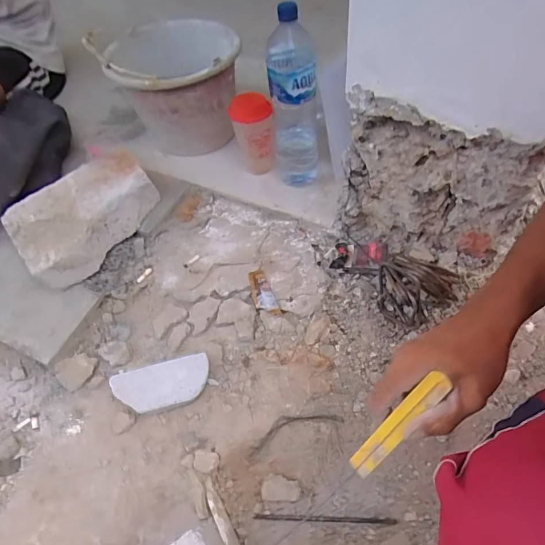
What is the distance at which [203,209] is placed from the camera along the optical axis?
34.69 inches

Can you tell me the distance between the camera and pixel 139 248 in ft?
2.791

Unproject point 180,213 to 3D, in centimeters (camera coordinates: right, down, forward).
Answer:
(-18.4, -11.7, 87.6)

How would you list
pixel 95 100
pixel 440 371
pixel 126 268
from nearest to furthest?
1. pixel 440 371
2. pixel 126 268
3. pixel 95 100

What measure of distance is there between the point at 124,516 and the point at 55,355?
0.952 feet

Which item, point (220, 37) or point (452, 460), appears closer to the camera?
point (452, 460)

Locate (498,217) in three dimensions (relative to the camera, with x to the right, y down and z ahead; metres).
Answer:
(0.346, -0.084, 0.627)

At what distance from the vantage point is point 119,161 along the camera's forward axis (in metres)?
0.849

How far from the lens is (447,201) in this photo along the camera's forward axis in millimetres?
666

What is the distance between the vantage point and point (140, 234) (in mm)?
855

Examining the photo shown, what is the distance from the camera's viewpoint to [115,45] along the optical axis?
3.053 ft

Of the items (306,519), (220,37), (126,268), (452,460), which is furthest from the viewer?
(220,37)

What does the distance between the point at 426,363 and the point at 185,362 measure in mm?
453

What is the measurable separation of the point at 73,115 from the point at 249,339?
31.55 inches

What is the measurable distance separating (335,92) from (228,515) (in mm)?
711

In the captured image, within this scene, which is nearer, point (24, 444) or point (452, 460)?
point (452, 460)

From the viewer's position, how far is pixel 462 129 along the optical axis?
0.551m

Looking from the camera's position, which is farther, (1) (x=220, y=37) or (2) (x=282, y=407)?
(1) (x=220, y=37)

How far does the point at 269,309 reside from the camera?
2.406 feet

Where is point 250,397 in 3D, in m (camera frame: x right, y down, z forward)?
(-0.034, 0.201, 0.660)

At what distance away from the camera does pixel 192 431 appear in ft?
2.126

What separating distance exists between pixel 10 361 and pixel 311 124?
0.712 meters

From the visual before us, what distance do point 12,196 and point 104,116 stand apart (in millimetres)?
410
